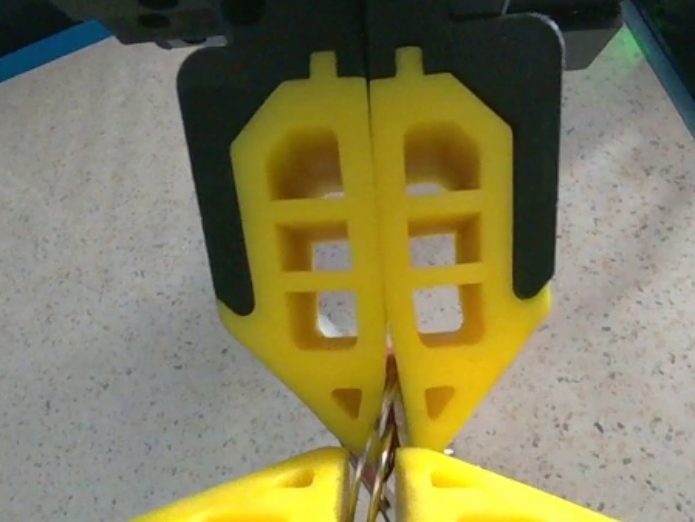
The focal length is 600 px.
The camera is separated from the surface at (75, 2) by 9.4 centimeters.
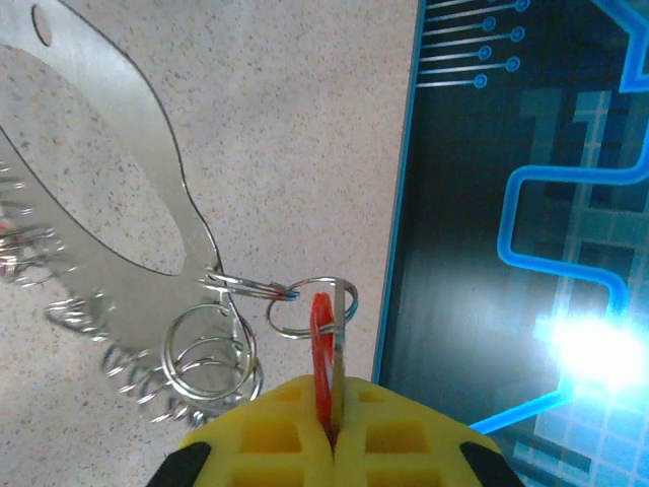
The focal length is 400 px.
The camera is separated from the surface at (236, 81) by 34.7 centimeters.
